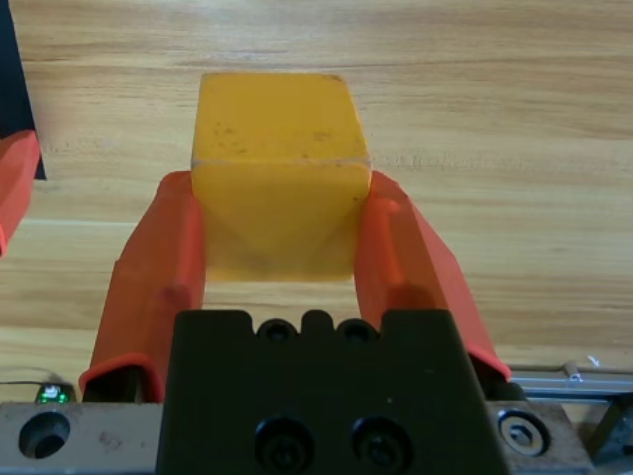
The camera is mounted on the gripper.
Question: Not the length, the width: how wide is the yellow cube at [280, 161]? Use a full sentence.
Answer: The yellow cube at [280, 161] has a width of 4.1 cm.

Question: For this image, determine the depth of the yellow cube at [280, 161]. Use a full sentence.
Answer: The yellow cube at [280, 161] appears at a camera distance of 12.5 cm.

